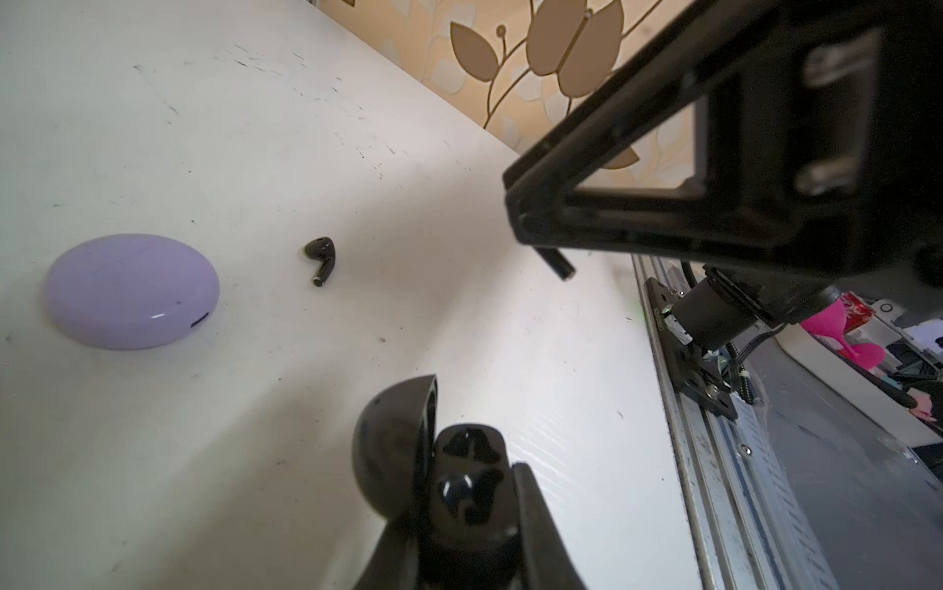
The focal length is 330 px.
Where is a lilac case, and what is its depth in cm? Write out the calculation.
Pixel: (132, 287)
Edges: (129, 349), (133, 234)
Apparent size = sqrt((133 - 129)**2 + (349 - 234)**2) = 115 px
True size ~ 4.7 cm
Distance = focal length * true size / apparent size = 330 * 4.7 / 115 = 13.5 cm
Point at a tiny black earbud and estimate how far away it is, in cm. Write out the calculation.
Pixel: (319, 250)
Edges: (316, 239), (327, 278)
Apparent size = sqrt((327 - 316)**2 + (278 - 239)**2) = 41 px
True size ~ 2.5 cm
Distance = focal length * true size / apparent size = 330 * 2.5 / 41 = 20.1 cm
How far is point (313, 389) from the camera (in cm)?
15.1
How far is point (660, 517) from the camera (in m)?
0.201
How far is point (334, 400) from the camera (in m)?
0.152
